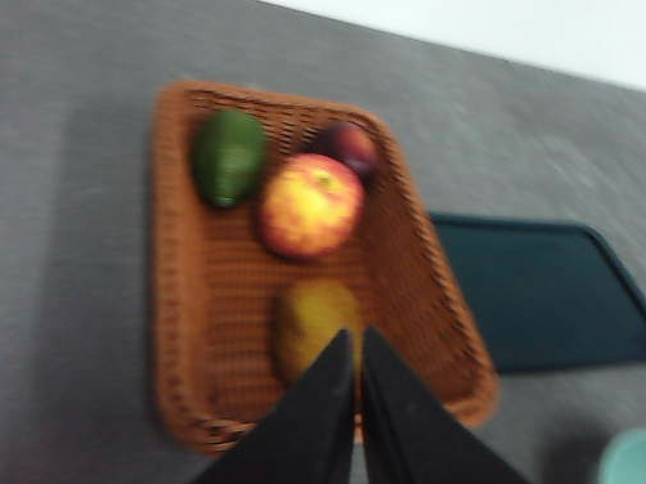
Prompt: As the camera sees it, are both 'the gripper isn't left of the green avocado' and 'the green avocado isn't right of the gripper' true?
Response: yes

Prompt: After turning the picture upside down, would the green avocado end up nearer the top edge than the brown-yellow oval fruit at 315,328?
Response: no

